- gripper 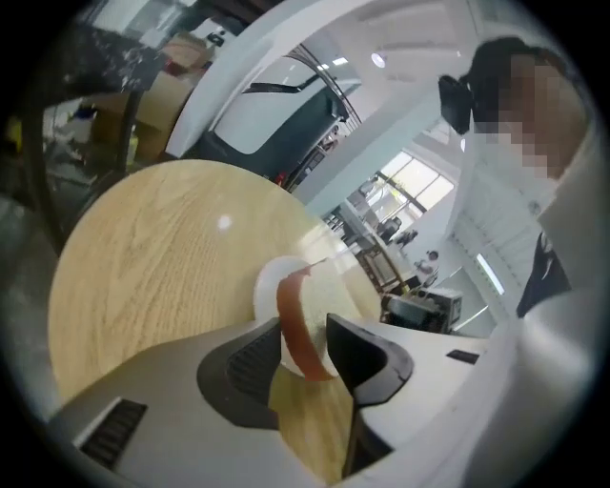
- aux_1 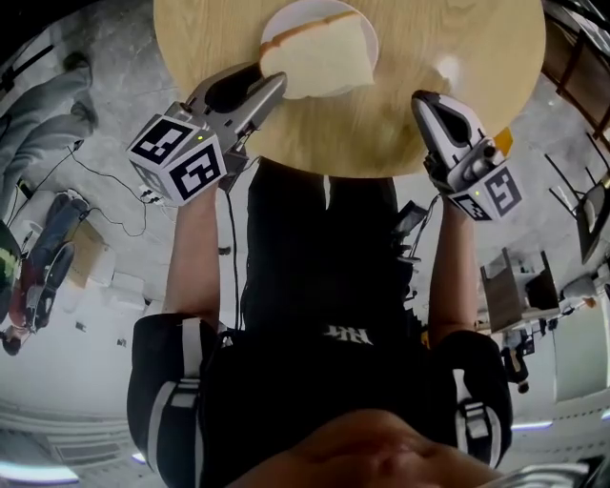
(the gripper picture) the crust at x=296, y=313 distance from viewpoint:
9.1 cm
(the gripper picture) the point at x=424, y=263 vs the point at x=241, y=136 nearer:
the point at x=241, y=136
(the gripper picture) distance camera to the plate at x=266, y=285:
14.0 cm
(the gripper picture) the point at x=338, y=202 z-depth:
88.8 cm
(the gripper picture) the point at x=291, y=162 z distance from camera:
98.3 cm
